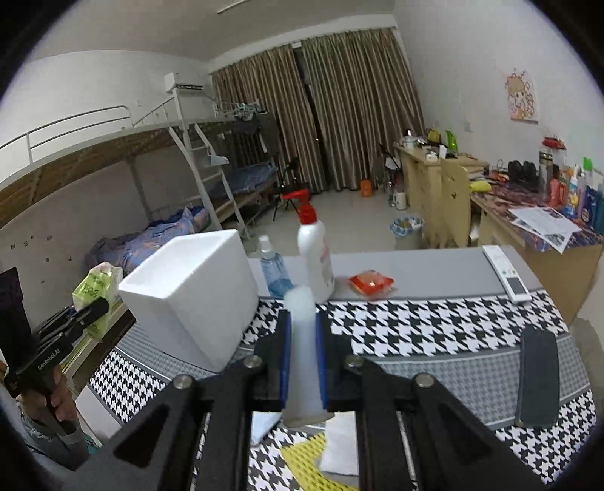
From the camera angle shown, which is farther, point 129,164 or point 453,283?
point 129,164

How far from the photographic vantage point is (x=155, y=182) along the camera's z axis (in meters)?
2.371

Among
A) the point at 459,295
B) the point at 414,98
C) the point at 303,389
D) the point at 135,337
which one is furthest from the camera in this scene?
the point at 414,98

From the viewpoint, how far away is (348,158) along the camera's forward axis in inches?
133.09

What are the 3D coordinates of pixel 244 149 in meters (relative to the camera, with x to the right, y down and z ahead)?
(-1.043, -1.929, 3.751)

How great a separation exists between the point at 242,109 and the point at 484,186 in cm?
303.0

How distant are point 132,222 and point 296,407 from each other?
9.179 feet

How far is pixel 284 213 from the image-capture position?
328.1cm

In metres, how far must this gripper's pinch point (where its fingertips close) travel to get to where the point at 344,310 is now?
0.272

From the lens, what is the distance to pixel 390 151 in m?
3.200

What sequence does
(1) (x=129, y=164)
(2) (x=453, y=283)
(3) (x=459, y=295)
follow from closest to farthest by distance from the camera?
1. (3) (x=459, y=295)
2. (2) (x=453, y=283)
3. (1) (x=129, y=164)

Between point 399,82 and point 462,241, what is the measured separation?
123.59 inches

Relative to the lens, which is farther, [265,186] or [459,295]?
[265,186]

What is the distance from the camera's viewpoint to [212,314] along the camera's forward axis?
306 mm

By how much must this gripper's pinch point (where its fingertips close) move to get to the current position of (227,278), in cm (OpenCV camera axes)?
(-11.7, -0.4, 21.5)

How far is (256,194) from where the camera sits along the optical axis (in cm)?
299.8

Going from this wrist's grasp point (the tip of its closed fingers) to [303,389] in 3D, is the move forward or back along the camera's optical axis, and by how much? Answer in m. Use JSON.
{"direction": "back", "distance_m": 0.047}

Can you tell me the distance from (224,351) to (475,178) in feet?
3.963

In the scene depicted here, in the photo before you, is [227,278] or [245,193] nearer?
[227,278]

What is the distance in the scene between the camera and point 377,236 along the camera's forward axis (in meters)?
2.154

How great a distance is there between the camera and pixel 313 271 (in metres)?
0.382

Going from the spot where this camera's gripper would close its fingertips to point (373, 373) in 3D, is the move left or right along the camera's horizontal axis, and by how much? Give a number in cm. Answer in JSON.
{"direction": "right", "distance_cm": 2.3}

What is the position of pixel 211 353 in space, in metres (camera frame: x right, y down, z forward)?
(-0.131, 0.139, 0.296)

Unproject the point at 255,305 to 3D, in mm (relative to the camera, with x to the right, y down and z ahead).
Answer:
(-89, 89, 420)

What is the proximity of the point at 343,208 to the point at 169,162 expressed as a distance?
8.080 ft

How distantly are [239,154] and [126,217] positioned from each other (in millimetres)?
2448

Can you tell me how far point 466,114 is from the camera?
136.9 centimetres
